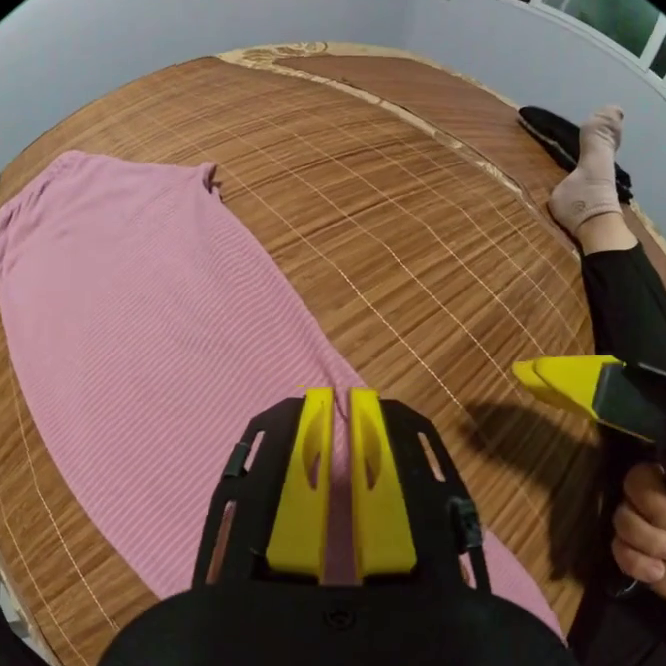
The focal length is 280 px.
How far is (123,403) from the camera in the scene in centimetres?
16.4

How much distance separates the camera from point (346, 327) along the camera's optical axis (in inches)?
8.82

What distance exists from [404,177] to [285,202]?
0.156 meters

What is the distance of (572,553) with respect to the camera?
0.149 m

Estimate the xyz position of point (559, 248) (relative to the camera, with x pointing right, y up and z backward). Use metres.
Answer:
(0.320, 0.140, -0.327)

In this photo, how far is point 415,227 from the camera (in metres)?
0.287

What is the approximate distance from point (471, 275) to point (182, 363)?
27.1 cm

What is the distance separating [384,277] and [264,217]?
0.133 m

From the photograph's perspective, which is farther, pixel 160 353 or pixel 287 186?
pixel 287 186

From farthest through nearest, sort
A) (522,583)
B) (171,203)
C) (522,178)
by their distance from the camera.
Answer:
(522,178) > (171,203) > (522,583)

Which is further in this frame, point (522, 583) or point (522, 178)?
point (522, 178)

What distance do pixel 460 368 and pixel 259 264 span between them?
18.2cm

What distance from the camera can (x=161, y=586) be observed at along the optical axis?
0.112 metres

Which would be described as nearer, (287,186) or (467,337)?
(467,337)

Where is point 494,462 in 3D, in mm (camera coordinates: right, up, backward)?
(130, -97, -186)

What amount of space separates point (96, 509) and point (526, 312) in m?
0.416

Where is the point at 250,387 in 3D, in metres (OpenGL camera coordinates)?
(-0.054, -0.034, -0.178)

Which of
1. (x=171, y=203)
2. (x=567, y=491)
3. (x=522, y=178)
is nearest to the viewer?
(x=567, y=491)

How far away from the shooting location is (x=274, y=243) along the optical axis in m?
0.258

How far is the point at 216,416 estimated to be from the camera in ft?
0.553

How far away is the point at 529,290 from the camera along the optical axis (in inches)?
10.79

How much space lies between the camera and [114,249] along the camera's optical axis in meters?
0.221
